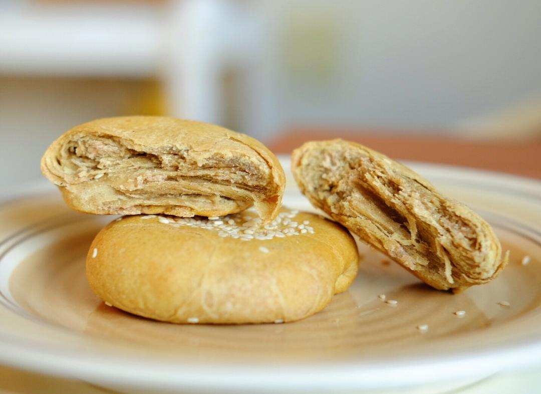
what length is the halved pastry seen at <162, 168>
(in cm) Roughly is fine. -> 8 cm.
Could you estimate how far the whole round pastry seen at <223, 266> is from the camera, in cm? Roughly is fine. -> 26 cm.
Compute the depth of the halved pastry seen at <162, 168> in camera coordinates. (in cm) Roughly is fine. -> 29 cm.
